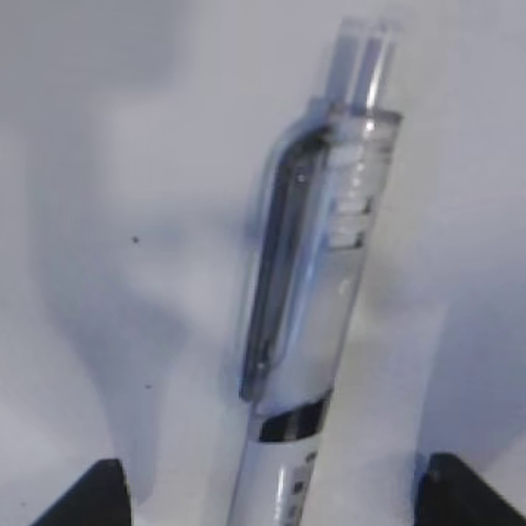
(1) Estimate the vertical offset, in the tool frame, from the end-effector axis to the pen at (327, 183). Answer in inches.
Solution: Up 1.9 inches
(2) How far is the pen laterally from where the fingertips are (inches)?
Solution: Right 0.3 inches
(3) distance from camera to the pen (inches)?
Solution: 4.0 inches
